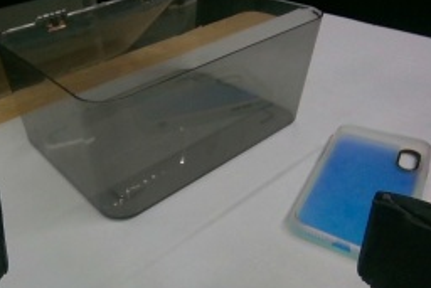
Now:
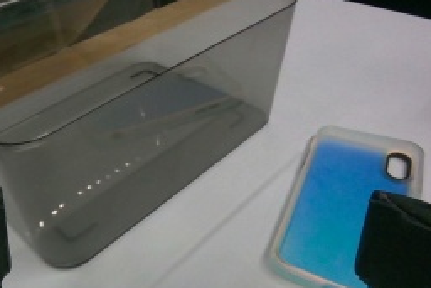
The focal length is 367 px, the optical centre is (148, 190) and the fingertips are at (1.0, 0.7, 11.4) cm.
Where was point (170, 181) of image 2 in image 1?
[206, 164]
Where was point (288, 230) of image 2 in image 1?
[306, 202]
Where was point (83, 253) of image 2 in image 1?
[132, 208]
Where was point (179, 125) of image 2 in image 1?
[216, 119]
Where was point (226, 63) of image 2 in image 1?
[258, 70]
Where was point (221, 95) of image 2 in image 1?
[254, 97]
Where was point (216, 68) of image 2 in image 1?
[250, 74]
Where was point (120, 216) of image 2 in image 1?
[162, 186]
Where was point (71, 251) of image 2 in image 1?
[122, 206]
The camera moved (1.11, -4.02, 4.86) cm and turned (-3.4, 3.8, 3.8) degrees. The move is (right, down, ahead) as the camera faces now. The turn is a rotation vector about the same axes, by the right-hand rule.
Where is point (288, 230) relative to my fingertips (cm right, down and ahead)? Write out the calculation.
Same point in image 1: (306, 202)
Lens distortion: small
With the camera's turn undone = (306, 202) rotated by (3.4, -3.8, -3.8) degrees = (278, 171)
Shift in y = 171 - 230 = -59 px
Pixels from centre = 171 - 190 = -19 px
Depth = (focal length × move down - pixels from centre × move ahead) / shift = (367 × (-4.02) - (-19) × 4.86) / (-59) = (-1475.34 - (-92.34)) / (-59) = -1383 / (-59) = 23.4 cm
Right of the camera = (x - centre x) × depth / focal length = (288 - 148) × 23.4 / 367 = 8.9 cm
Down from the camera = (y - centre y) × depth / focal length = (230 - 190) × 23.4 / 367 = 2.6 cm
Offset = (right, down, depth) - fingertips = (8.9, 2.6, 23.4) - (1.0, 0.7, 11.4) = (7.9, 1.9, 12.0) cm
Between the fingers? no
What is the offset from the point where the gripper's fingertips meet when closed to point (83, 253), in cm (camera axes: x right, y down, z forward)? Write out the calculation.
Same point in image 1: (132, 208)
Lens distortion: small
With the camera's turn undone = (132, 208) rotated by (3.4, -3.8, -3.8) degrees = (108, 188)
Shift in y = 188 - 253 = -65 px
Pixels from centre = 188 - 190 = -2 px
Depth = (focal length × move down - pixels from centre × move ahead) / shift = (367 × (-4.02) - (-2) × 4.86) / (-65) = (-1475.34 - (-9.72)) / (-65) = -1465.62 / (-65) = 22.5 cm
Right of the camera = (x - centre x) × depth / focal length = (83 - 148) × 22.5 / 367 = -4.0 cm
Down from the camera = (y - centre y) × depth / focal length = (253 - 190) × 22.5 / 367 = 3.9 cm
Offset = (right, down, depth) - fingertips = (-4.0, 3.9, 22.5) - (1.0, 0.7, 11.4) = (-5.0, 3.2, 11.1) cm
Between the fingers? no
